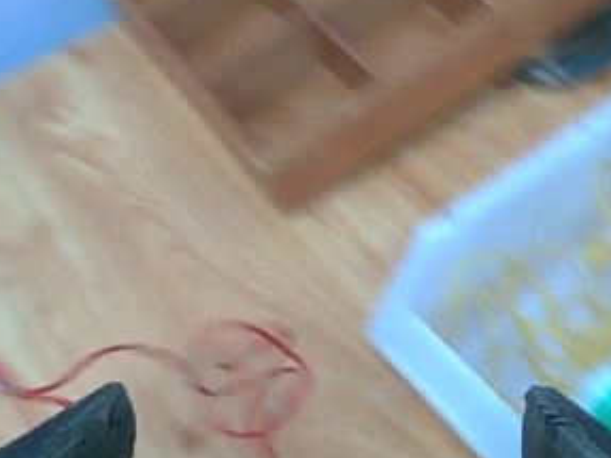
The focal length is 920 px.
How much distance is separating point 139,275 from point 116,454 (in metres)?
0.421

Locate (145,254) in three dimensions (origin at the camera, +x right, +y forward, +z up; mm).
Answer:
(-95, 562, -16)

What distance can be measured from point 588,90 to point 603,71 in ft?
0.060

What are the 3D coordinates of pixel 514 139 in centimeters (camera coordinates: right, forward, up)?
(13.2, 57.3, 5.6)

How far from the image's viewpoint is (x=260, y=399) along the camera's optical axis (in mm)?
485

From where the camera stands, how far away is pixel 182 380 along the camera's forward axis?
1.643 ft

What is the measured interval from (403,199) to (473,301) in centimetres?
9.3

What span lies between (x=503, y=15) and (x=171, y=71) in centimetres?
21.8

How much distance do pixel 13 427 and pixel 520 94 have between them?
1.210ft

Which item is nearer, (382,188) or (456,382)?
(456,382)

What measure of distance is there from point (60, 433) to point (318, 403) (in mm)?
368

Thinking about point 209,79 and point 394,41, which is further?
point 394,41

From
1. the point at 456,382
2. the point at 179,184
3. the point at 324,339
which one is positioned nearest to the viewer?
the point at 456,382

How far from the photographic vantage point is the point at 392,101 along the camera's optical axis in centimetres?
54.5

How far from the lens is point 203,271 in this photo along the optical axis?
21.51 inches

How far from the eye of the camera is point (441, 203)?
0.548 meters

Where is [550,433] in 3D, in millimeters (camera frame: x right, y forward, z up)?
(34, 122, -28)

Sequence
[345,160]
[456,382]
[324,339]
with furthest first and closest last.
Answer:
[345,160] > [324,339] > [456,382]

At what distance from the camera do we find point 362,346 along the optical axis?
495 millimetres

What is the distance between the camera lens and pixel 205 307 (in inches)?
20.83

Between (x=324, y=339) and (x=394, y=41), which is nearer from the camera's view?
(x=324, y=339)

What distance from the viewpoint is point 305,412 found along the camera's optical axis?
47.5 centimetres

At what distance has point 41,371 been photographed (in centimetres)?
51.9
